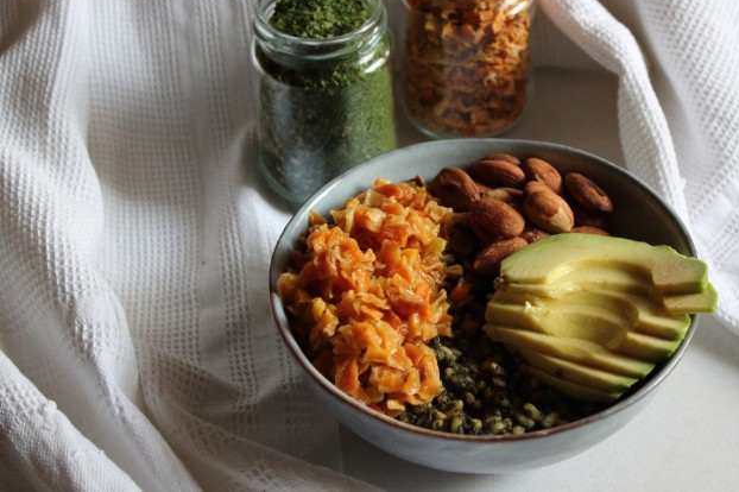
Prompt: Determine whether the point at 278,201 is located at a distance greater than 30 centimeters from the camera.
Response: Yep.

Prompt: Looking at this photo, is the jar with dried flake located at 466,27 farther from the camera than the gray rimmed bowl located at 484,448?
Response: Yep.

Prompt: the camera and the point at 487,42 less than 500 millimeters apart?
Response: Nope.

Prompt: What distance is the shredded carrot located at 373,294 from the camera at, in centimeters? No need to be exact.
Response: 60 centimeters.

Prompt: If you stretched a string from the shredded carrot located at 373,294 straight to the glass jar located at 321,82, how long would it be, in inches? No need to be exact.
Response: 4 inches.

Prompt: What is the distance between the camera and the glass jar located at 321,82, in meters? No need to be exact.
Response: 0.67 meters.

